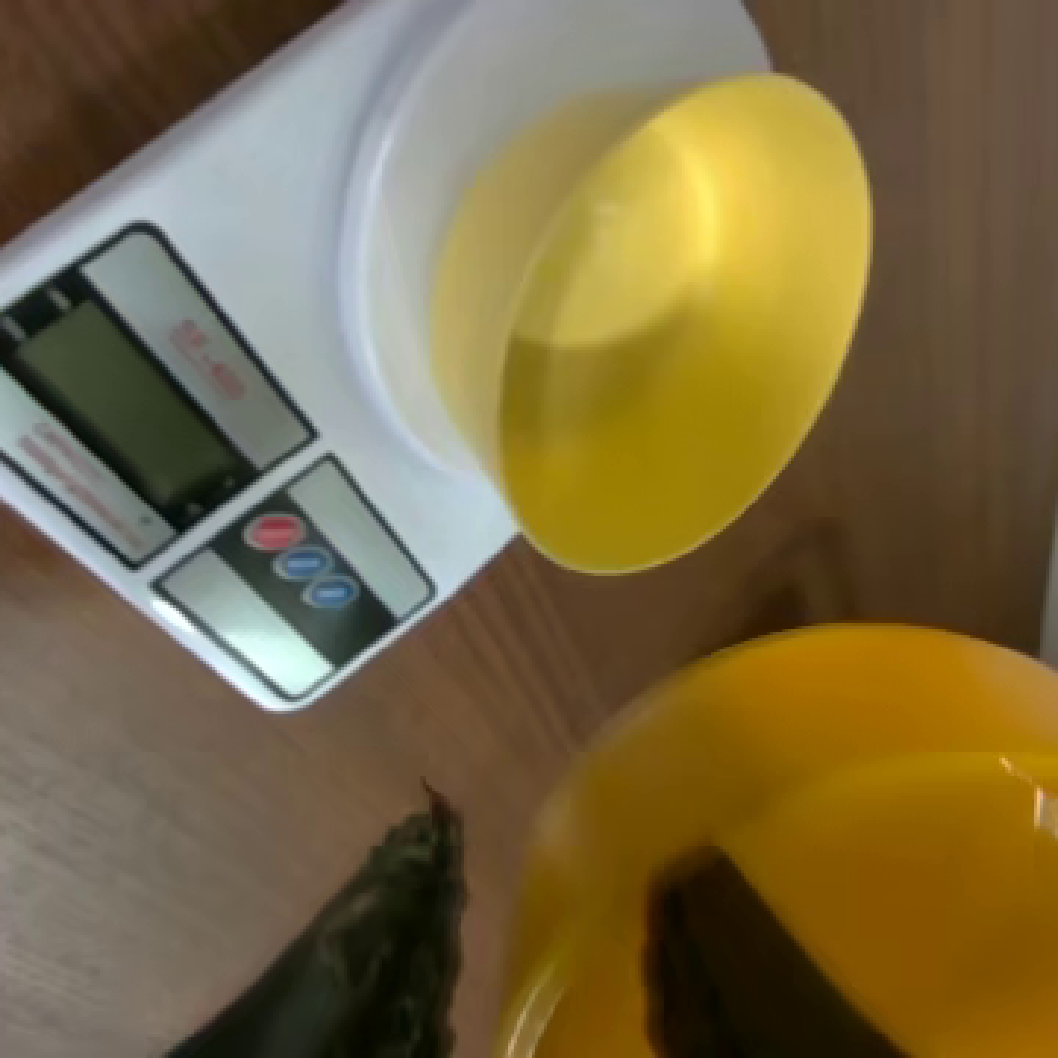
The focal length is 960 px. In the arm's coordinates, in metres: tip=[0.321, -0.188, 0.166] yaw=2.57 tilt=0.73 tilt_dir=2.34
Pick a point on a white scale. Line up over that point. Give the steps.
White scale: pixel (163, 368)
Where the gripper would land: (53, 357)
Error right in the picture ≈ 0.021 m
Error up in the picture ≈ -0.008 m
Picture right, in the arm's axes = (cos(yaw), sin(yaw)) = (cos(2.57), sin(2.57)) = (-0.841, 0.541)
Picture up, in the arm's axes = (-sin(yaw), cos(yaw)) = (-0.541, -0.841)
Move = error right × picture right + error up × picture up = 0.021 × (-0.841, 0.541) + (-0.008) × (-0.541, -0.841) = (-0.013, 0.018) m
New position = tip + move = (0.321, -0.188) + (-0.013, 0.018) = (0.308, -0.170) m
Distance to move = √((-0.013)² + 0.018²) = 0.022 m
Already lined up (within 0.02 m)? 0.022 ≥ 0.02, so no
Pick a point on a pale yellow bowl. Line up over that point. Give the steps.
Pale yellow bowl: pixel (659, 236)
Where the gripper would land: (53, 357)
Error right in the picture ≈ 0.146 m
Error up in the picture ≈ 0.001 m
Picture right, in the arm's axes = (cos(yaw), sin(yaw)) = (cos(2.57), sin(2.57)) = (-0.841, 0.541)
Picture up, in the arm's axes = (-sin(yaw), cos(yaw)) = (-0.541, -0.841)
Move = error right × picture right + error up × picture up = 0.146 × (-0.841, 0.541) + 0.001 × (-0.541, -0.841) = (-0.123, 0.078) m
New position = tip + move = (0.321, -0.188) + (-0.123, 0.078) = (0.198, -0.110) m
Distance to move = √((-0.123)² + 0.078²) = 0.146 m
Already lined up (within 0.02 m)? 0.146 ≥ 0.02, so no
